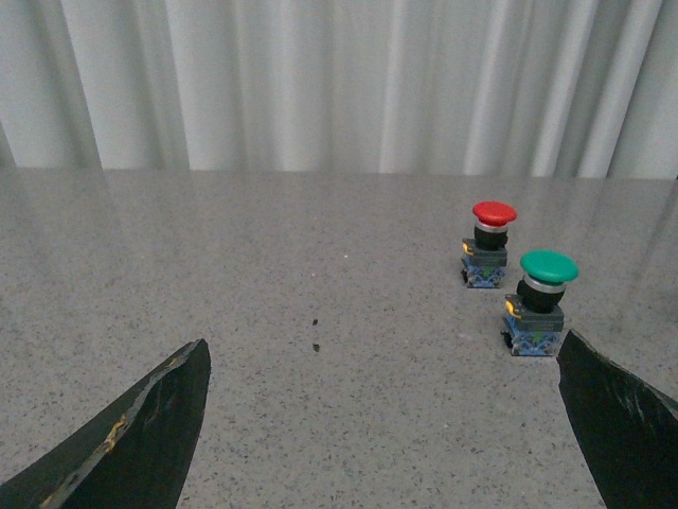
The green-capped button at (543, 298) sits 23.4 cm from the gripper's fingertips.
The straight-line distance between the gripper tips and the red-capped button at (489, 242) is 30.5 cm.
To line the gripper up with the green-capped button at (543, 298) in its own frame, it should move 13.5 cm to the right and 10.0 cm down.
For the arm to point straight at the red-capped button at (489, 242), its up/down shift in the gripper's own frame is 10.5 cm down.
